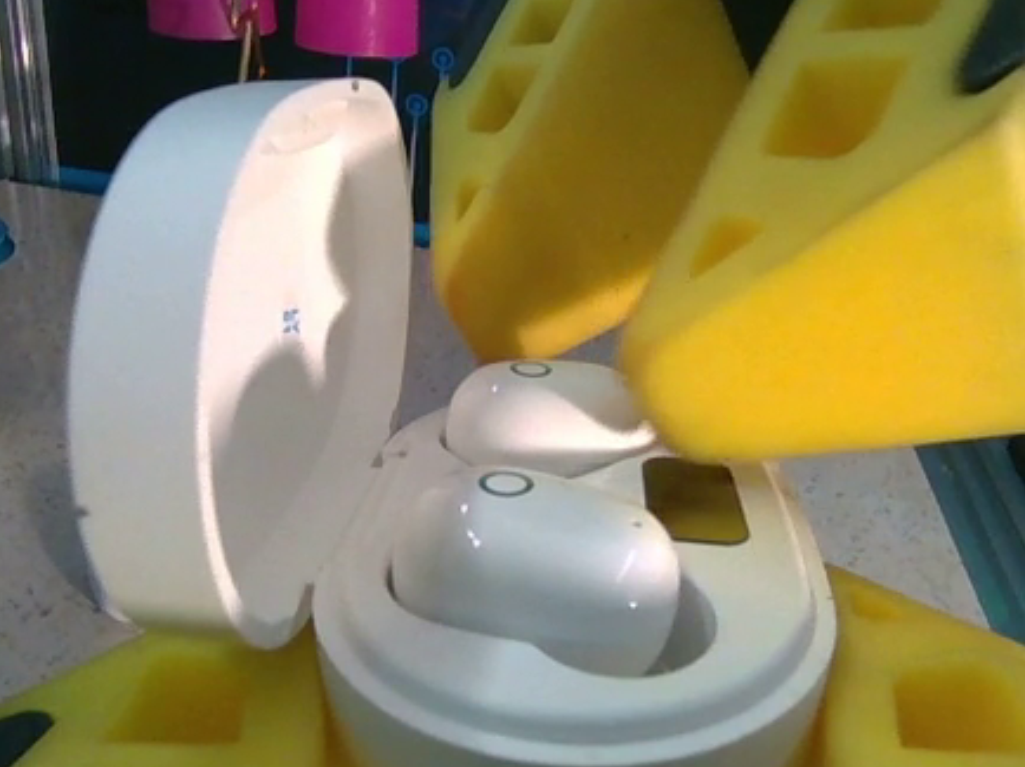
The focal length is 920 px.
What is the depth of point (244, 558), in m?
0.068
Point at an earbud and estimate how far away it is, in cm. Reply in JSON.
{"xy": [544, 560], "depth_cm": 6.2}
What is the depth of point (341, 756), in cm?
6.4
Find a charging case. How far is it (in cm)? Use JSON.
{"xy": [286, 513], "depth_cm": 8.0}
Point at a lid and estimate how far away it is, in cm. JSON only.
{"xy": [244, 371], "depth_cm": 7.6}
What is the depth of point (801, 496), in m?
0.464
